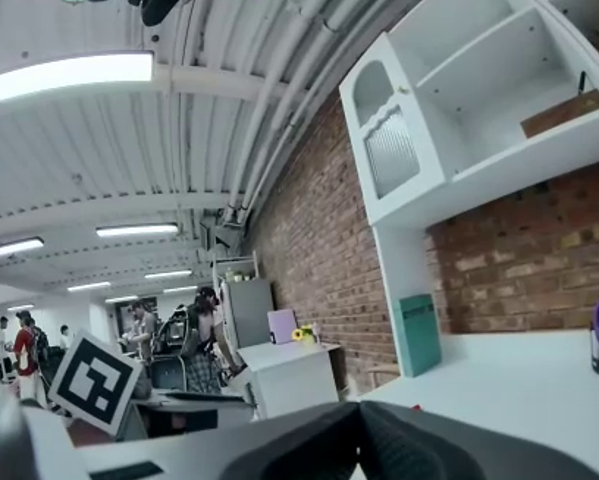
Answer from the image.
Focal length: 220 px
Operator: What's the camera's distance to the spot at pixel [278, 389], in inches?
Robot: 47.4
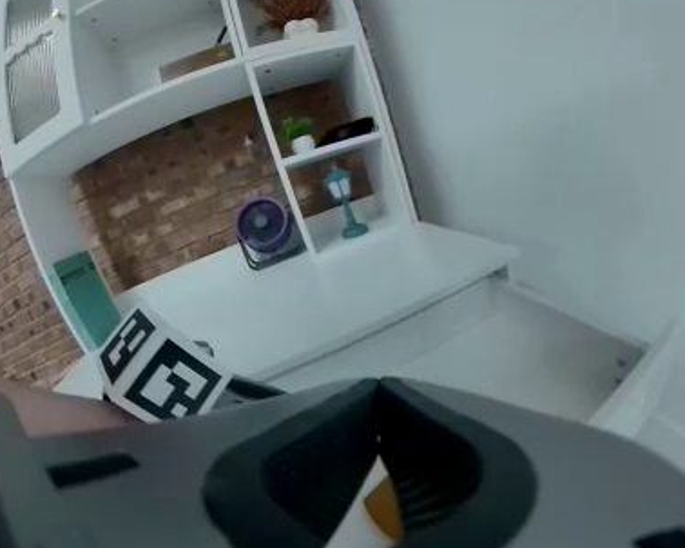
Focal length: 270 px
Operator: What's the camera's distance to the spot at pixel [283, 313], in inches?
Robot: 19.1
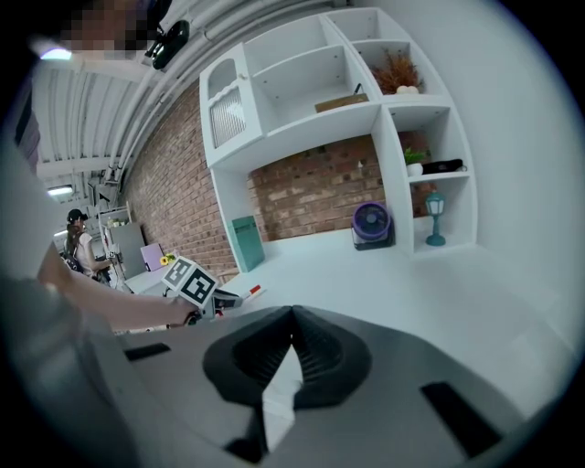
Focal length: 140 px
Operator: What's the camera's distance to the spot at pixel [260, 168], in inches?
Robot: 30.5
